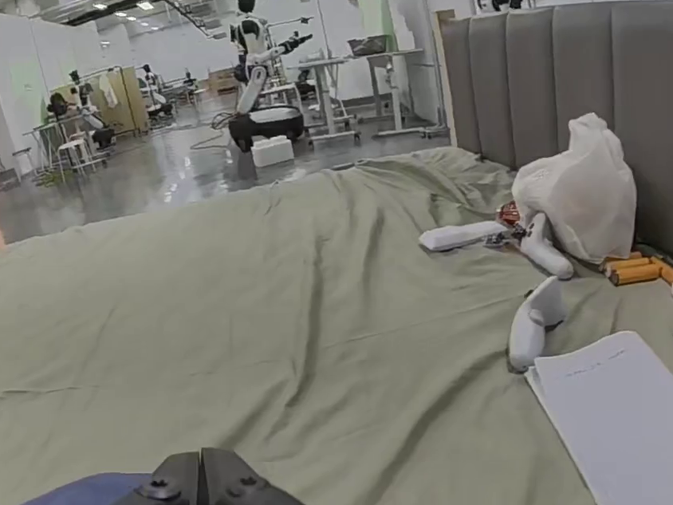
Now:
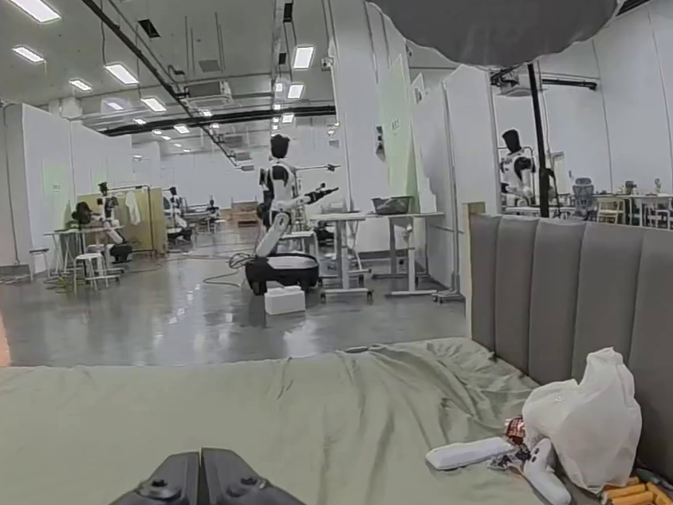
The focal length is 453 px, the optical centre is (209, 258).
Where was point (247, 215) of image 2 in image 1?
[226, 81]
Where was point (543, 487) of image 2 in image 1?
[542, 259]
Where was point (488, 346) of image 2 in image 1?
[474, 150]
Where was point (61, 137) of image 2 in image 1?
[23, 35]
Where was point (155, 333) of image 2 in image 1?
[149, 201]
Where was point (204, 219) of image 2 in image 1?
[183, 93]
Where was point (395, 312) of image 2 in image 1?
[383, 149]
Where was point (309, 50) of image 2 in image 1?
out of view
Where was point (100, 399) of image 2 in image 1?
[93, 247]
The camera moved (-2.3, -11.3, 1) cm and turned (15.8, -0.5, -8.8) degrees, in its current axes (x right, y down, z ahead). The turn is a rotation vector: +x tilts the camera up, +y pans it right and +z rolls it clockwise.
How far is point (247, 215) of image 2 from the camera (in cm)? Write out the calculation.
Same point in image 1: (226, 81)
Lens distortion: too large to triangulate
Depth ~ 742.9 cm
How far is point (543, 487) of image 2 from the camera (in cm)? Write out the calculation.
Same point in image 1: (542, 259)
Lens distortion: too large to triangulate
Depth ~ 47.2 cm
